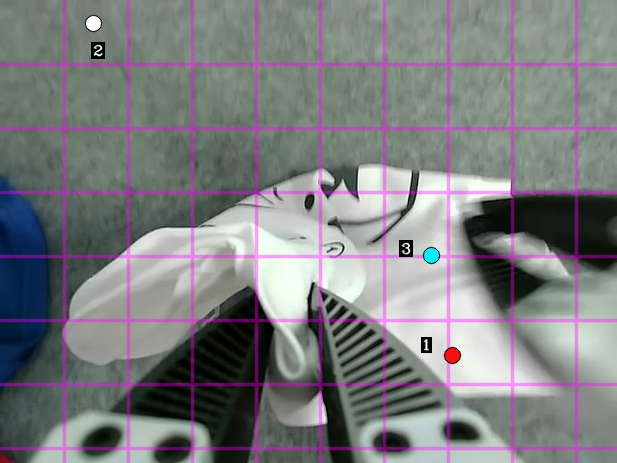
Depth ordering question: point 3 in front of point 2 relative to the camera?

Yes.

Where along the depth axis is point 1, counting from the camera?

227 mm.

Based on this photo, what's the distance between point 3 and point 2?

297 mm.

